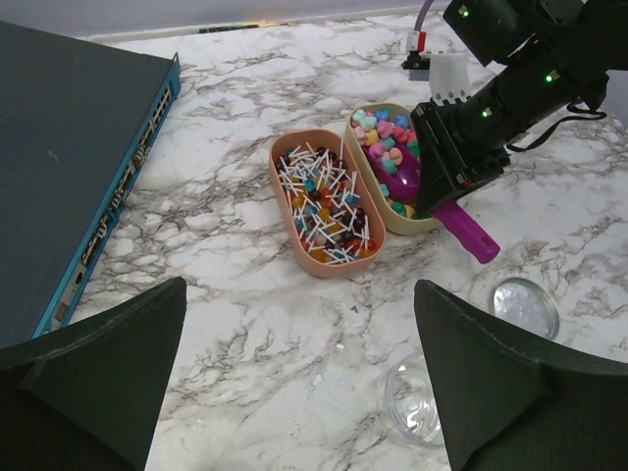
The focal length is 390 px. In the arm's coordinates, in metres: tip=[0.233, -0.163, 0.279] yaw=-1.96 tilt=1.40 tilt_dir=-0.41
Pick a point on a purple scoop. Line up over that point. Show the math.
Purple scoop: pixel (402, 183)
Where the gripper would land: (270, 392)
Gap right in the image ≈ 0.151 m
Gap up in the image ≈ 0.248 m
Image right, in the arm's axes = (cos(yaw), sin(yaw)) = (cos(-1.96), sin(-1.96)) = (-0.379, -0.925)
Image up, in the arm's axes = (-sin(yaw), cos(yaw)) = (0.925, -0.379)
Move = gap right * image right + gap up * image up = 0.151 * (-0.379, -0.925) + 0.248 * (0.925, -0.379) = (0.172, -0.234) m
New position = tip + move = (0.233, -0.163) + (0.172, -0.234) = (0.405, -0.397) m
Length of the move = sqrt(0.172^2 + (-0.234)^2) = 0.290 m
Already lined up (within 0.02 m)? 0.290 >= 0.02, so no
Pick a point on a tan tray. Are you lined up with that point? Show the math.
Tan tray: pixel (319, 137)
Where the gripper would land: (270, 392)
Gap right in the image ≈ 0.042 m
Gap up in the image ≈ 0.305 m
Image right, in the arm's axes = (cos(yaw), sin(yaw)) = (cos(-1.96), sin(-1.96)) = (-0.379, -0.925)
Image up, in the arm's axes = (-sin(yaw), cos(yaw)) = (0.925, -0.379)
Move = gap right * image right + gap up * image up = 0.042 * (-0.379, -0.925) + 0.305 * (0.925, -0.379) = (0.266, -0.154) m
New position = tip + move = (0.233, -0.163) + (0.266, -0.154) = (0.499, -0.317) m
Length of the move = sqrt(0.266^2 + (-0.154)^2) = 0.307 m
Lined up (within 0.02 m)? 0.307 >= 0.02, so no
